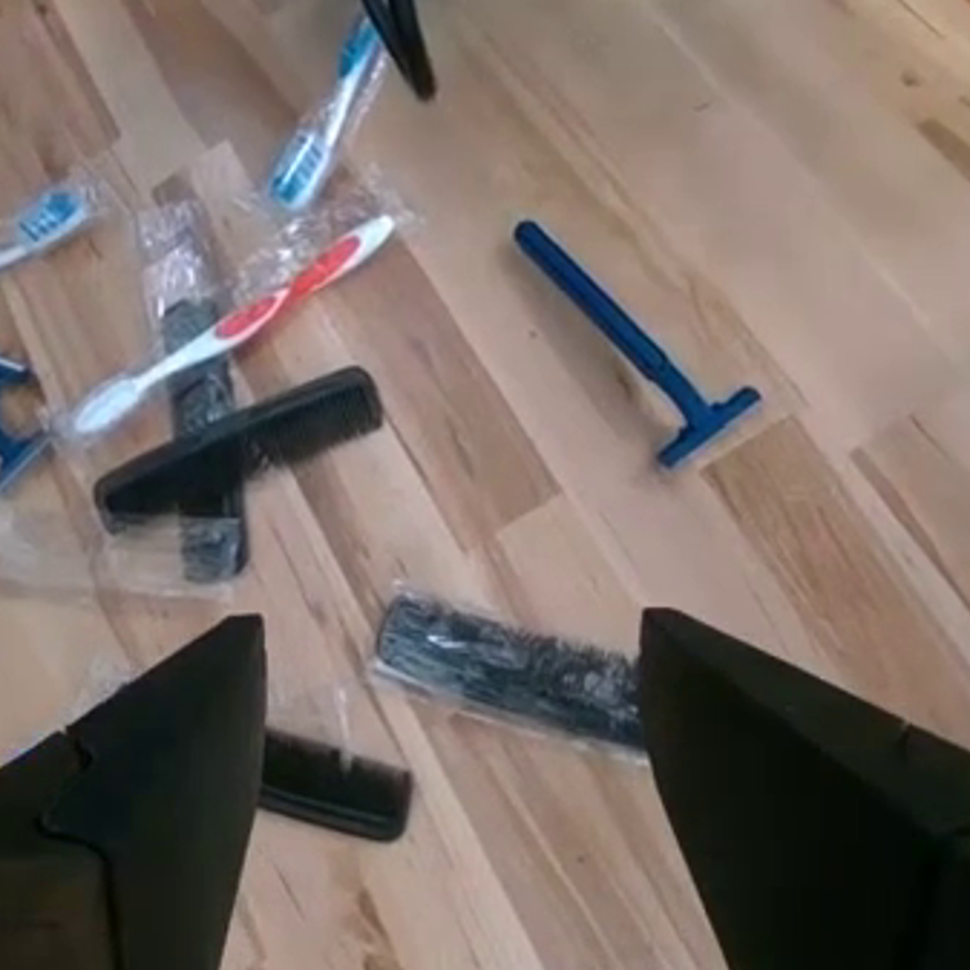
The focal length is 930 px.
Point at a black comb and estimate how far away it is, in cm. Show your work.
Position in the image: (177, 479)
Opposite edges: (101, 514), (375, 388)
Size in the image = √((375 - 101)² + (514 - 388)²) = 302 px
Real size ≈ 12.8 cm
Depth = focal length · real size / size in the image = 930 · 12.8 / 302 = 39.4 cm
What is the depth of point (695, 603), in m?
0.319
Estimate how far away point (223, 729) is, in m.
0.083
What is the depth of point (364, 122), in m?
0.413
